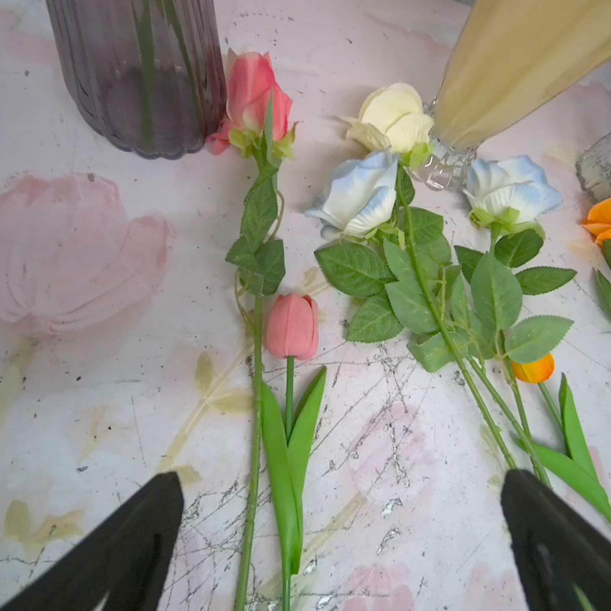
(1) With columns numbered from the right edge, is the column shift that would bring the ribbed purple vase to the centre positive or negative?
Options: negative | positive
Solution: negative
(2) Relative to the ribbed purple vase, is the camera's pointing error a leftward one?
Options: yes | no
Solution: no
